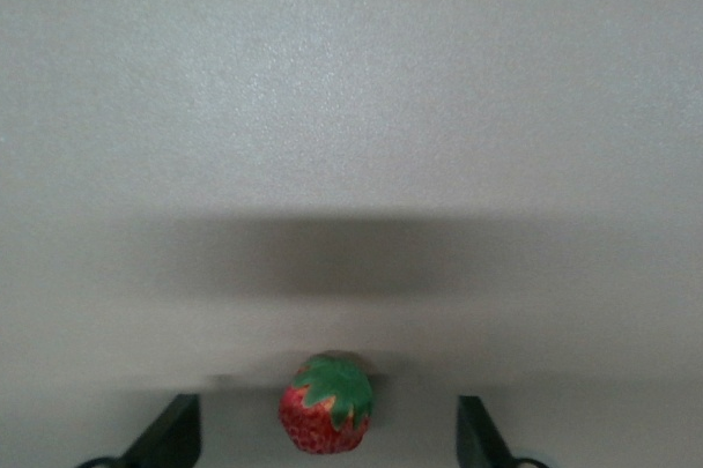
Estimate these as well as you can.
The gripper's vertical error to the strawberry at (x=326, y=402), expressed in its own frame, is 1.2cm up.
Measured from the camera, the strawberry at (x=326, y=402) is 14.2cm away.
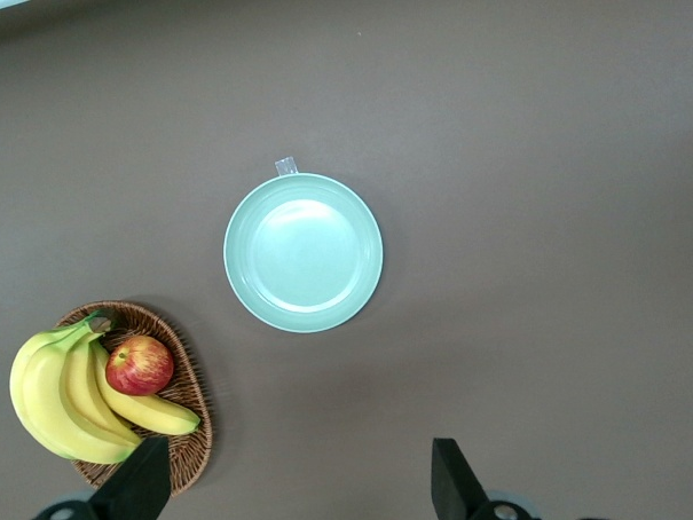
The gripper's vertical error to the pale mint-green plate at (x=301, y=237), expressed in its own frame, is 8.0cm up.
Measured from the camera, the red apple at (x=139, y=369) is 52.9cm away.
